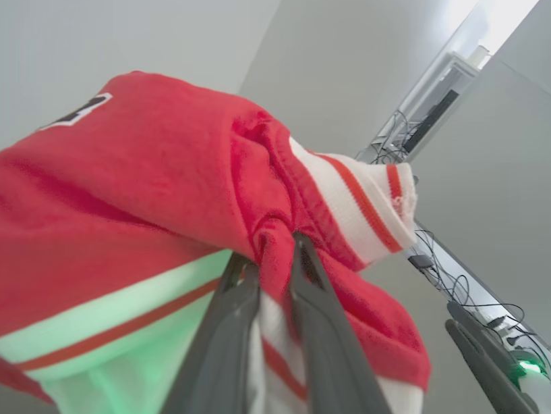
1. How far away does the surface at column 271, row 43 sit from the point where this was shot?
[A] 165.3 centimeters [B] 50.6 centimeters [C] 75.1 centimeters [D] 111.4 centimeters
[B]
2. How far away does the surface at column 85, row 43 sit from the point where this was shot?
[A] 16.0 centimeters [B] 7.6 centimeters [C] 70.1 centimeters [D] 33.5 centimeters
[D]
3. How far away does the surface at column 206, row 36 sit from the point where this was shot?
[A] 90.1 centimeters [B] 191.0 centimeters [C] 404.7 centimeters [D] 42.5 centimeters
[D]
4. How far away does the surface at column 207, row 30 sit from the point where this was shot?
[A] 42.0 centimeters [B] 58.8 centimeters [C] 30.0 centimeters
[A]
